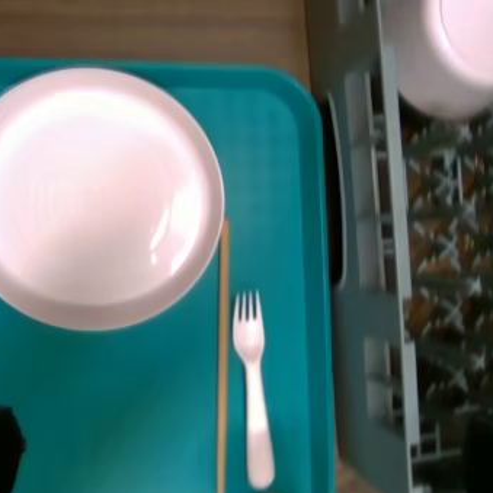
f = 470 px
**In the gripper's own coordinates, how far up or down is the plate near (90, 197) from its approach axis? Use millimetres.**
Down by 39 millimeters.

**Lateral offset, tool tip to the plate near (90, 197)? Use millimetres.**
Left by 113 millimeters.

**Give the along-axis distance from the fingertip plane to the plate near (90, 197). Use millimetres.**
267 millimeters.

